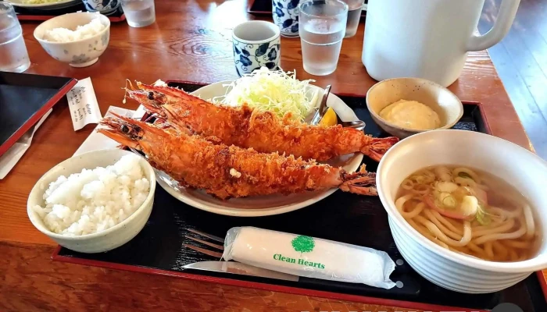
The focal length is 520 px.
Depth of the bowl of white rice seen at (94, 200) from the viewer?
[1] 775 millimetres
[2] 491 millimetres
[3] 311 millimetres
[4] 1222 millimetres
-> [2] 491 millimetres
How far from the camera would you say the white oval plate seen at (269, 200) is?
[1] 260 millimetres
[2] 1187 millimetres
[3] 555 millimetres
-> [3] 555 millimetres
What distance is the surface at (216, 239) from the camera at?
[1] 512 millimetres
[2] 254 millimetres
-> [1] 512 millimetres
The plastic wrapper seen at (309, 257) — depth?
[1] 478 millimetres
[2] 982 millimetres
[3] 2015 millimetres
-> [1] 478 millimetres
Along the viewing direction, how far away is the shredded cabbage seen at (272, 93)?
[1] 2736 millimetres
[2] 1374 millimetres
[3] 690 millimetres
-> [3] 690 millimetres
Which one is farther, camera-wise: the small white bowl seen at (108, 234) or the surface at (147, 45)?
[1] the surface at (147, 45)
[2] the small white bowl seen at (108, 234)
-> [1] the surface at (147, 45)
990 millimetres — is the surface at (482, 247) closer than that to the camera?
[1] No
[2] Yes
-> [2] Yes
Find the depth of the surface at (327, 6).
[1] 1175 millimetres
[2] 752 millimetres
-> [2] 752 millimetres
